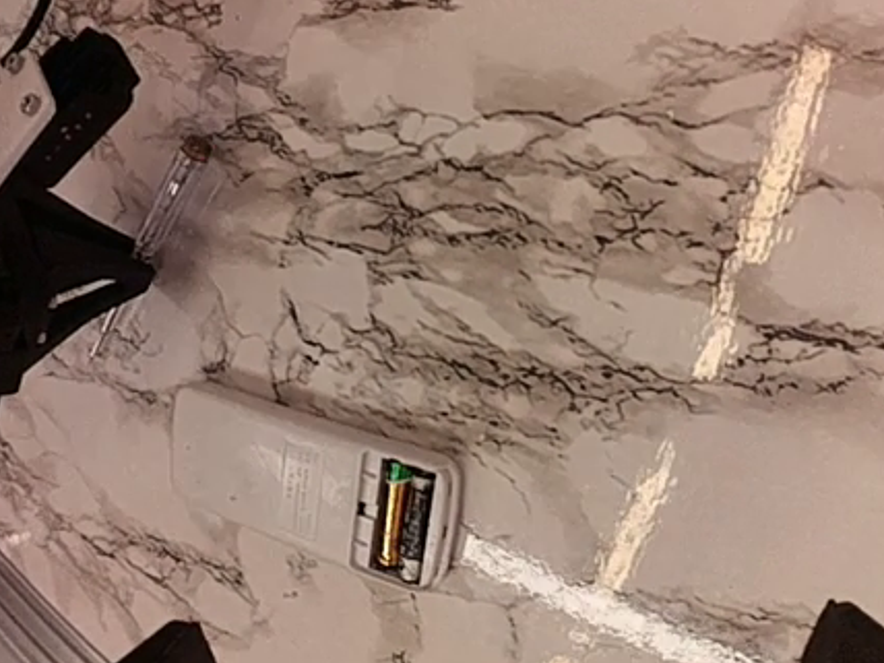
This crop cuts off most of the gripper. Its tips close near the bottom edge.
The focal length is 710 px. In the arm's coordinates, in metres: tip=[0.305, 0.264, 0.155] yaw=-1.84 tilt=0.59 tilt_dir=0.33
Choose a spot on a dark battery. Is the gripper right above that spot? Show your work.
Dark battery: at (424, 484)
Going straight down, the gripper lands at: (660, 461)
Gap right in the picture ≈ -0.081 m
Gap up in the picture ≈ -0.011 m
Picture right, in the arm's axes = (cos(yaw), sin(yaw)) = (cos(-1.84), sin(-1.84)) = (-0.266, -0.964)
Picture up, in the arm's axes = (-sin(yaw), cos(yaw)) = (0.964, -0.266)
Move = gap right × picture right + gap up × picture up = -0.081 × (-0.266, -0.964) + (-0.011) × (0.964, -0.266) = (0.011, 0.081) m
New position = tip + move = (0.305, 0.264) + (0.011, 0.081) = (0.316, 0.345) m
Length of the move = √(0.011² + 0.081²) = 0.082 m
Lined up (within 0.02 m)? 0.082 ≥ 0.02, so no
